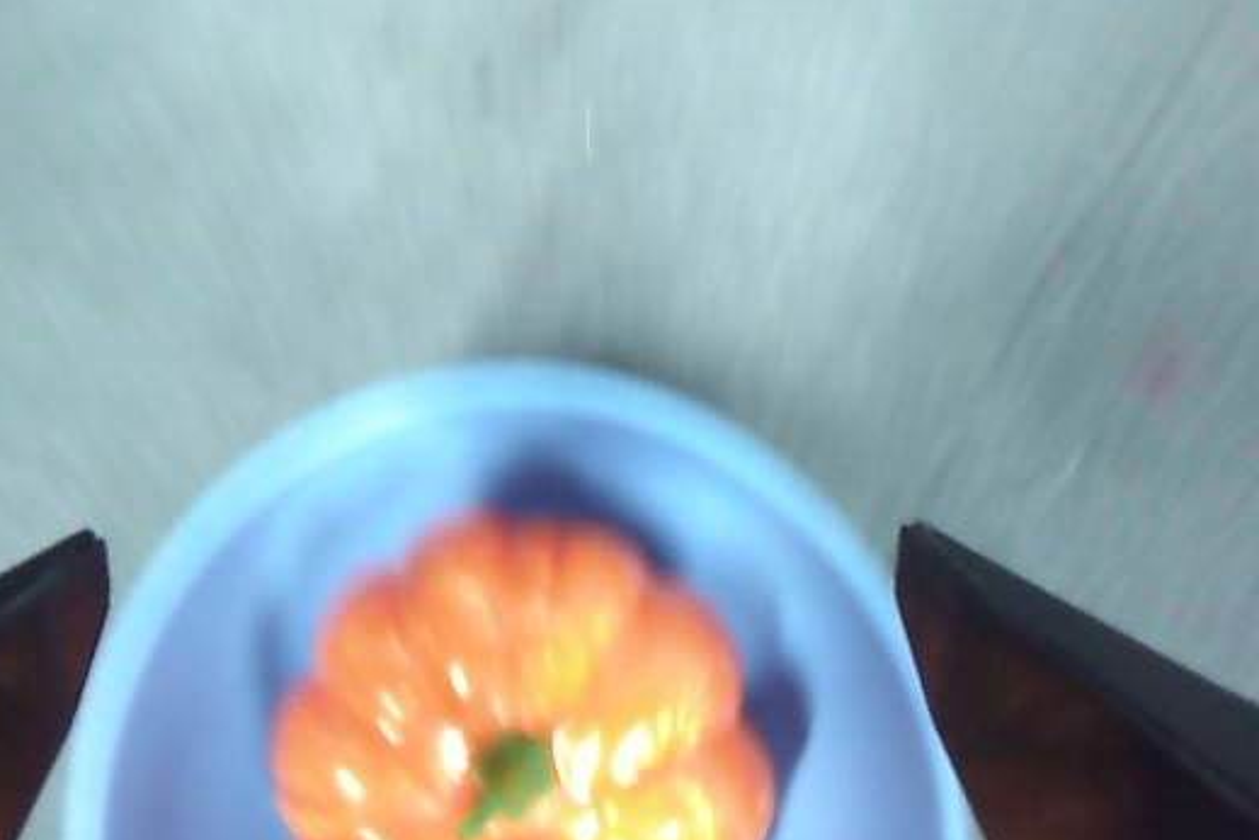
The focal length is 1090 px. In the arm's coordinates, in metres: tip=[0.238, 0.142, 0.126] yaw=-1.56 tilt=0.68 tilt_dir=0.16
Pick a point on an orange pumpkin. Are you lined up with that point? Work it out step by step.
Orange pumpkin: at (517, 714)
Going straight down, the gripper lands at: (544, 585)
Offset right in the image ≈ -0.004 m
Offset up in the image ≈ -0.019 m
Image right, in the arm's axes = (cos(yaw), sin(yaw)) = (cos(-1.56), sin(-1.56)) = (0.011, -1.000)
Image up, in the arm's axes = (-sin(yaw), cos(yaw)) = (1.000, 0.011)
Move = offset right · image right + offset up · image up = -0.004 · (0.011, -1.000) + (-0.019) · (1.000, 0.011) = (-0.019, 0.004) m
Target = tip + move = (0.238, 0.142) + (-0.019, 0.004) = (0.219, 0.146) m
Length of the move = √((-0.019)² + 0.004²) = 0.019 m
Lined up (within 0.02 m)? 0.019 < 0.02, so yes
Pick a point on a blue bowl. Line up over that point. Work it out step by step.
Blue bowl: at (328, 503)
Going straight down, the gripper lands at: (544, 585)
Offset right in the image ≈ -0.041 m
Offset up in the image ≈ 0.014 m
Image right, in the arm's axes = (cos(yaw), sin(yaw)) = (cos(-1.56), sin(-1.56)) = (0.011, -1.000)
Image up, in the arm's axes = (-sin(yaw), cos(yaw)) = (1.000, 0.011)
Move = offset right · image right + offset up · image up = -0.041 · (0.011, -1.000) + 0.014 · (1.000, 0.011) = (0.014, 0.041) m
Target = tip + move = (0.238, 0.142) + (0.014, 0.041) = (0.252, 0.183) m
Length of the move = √(0.014² + 0.041²) = 0.043 m
Lined up before the move (within 0.02 m)? 0.043 ≥ 0.02, so no
